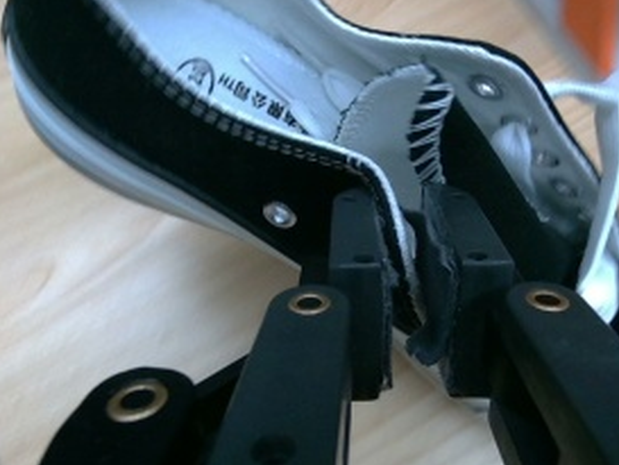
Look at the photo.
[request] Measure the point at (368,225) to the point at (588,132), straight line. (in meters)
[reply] Around 0.191 meters.
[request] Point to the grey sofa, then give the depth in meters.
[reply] I can't tell, because I don't see any grey sofa.
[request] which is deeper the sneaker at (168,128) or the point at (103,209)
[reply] The point at (103,209).
